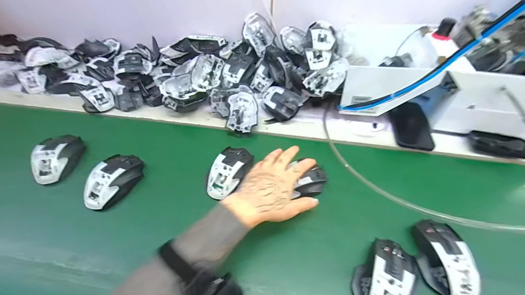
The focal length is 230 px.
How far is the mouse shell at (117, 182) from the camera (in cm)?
44.7
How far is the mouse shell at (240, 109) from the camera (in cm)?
54.7
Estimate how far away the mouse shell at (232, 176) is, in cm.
45.2
